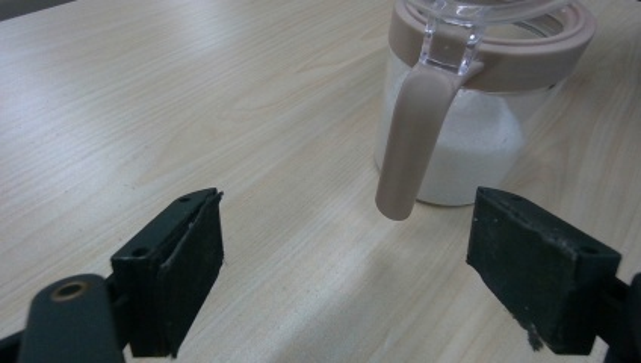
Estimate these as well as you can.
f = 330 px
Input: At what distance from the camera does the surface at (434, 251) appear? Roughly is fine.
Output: 17 cm
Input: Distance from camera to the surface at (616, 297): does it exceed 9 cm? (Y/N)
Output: N
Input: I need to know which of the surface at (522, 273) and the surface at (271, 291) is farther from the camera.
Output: the surface at (271, 291)
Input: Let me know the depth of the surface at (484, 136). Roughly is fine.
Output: 15 cm
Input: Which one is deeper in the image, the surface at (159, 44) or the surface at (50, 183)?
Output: the surface at (159, 44)
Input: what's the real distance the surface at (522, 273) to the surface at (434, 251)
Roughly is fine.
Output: 9 cm
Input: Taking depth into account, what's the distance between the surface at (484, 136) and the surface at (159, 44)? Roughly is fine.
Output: 31 cm
